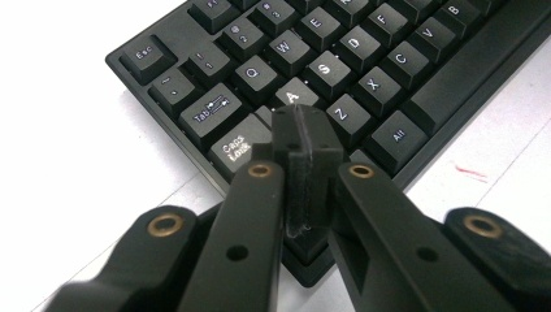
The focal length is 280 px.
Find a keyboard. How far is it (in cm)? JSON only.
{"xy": [398, 64], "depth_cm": 11.7}
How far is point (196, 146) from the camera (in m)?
0.111
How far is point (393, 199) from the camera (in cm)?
6.3
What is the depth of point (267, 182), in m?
0.070
